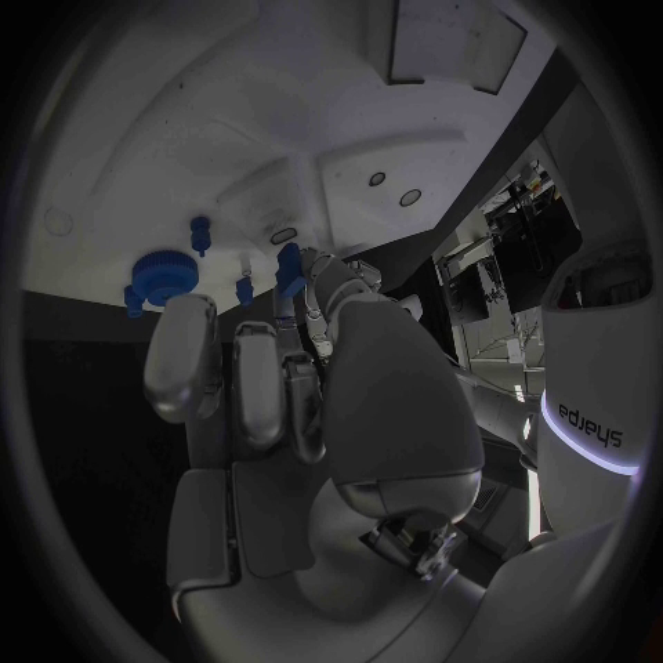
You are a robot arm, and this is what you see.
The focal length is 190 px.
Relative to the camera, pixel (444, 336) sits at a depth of 132 centimeters.
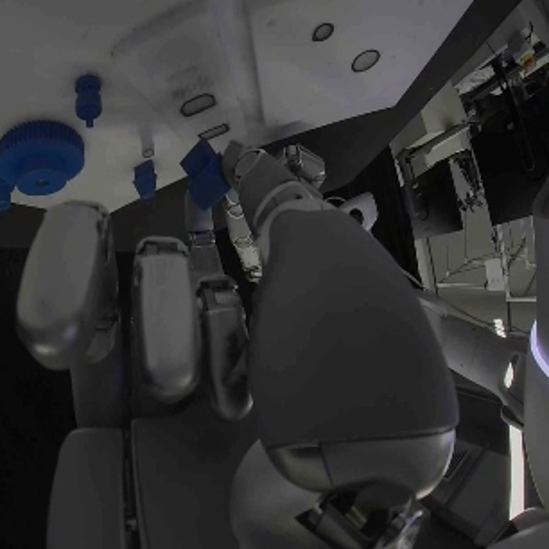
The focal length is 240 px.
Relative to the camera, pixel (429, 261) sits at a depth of 383 centimeters.
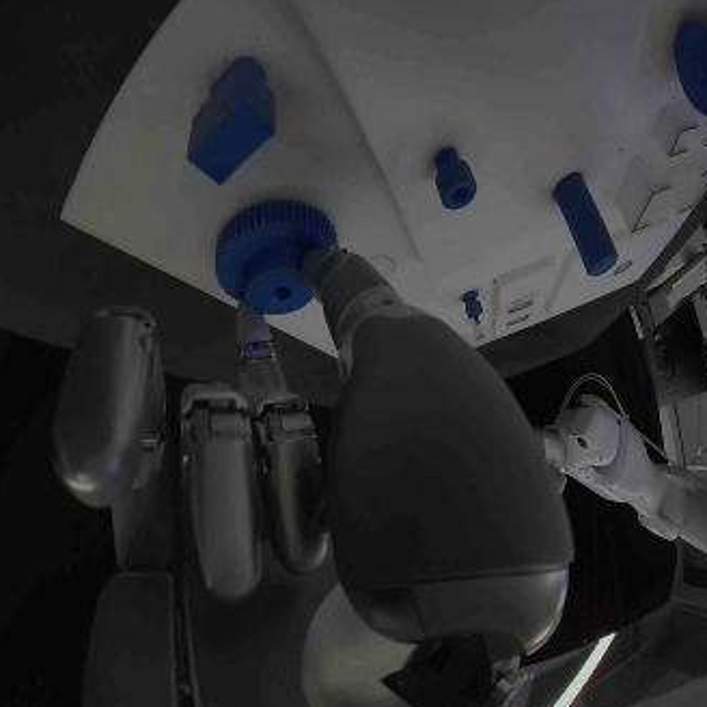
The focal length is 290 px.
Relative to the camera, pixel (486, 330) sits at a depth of 32 centimeters.
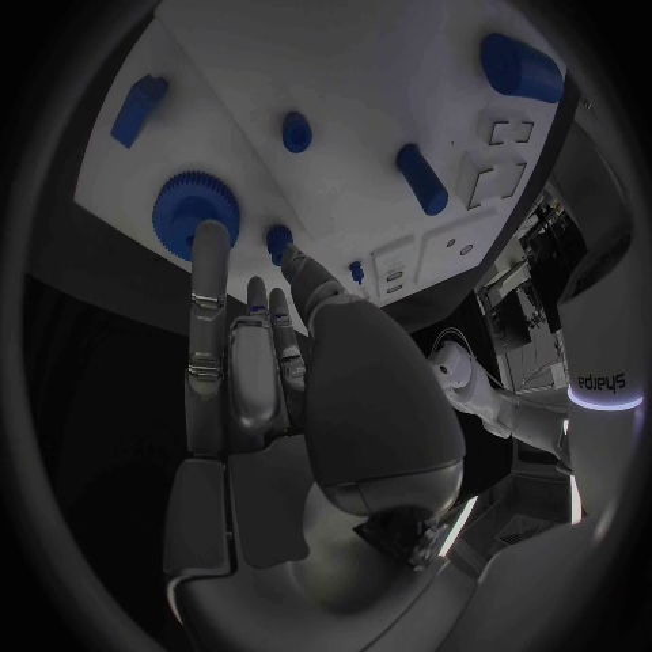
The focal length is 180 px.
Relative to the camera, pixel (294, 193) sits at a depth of 10 centimeters.
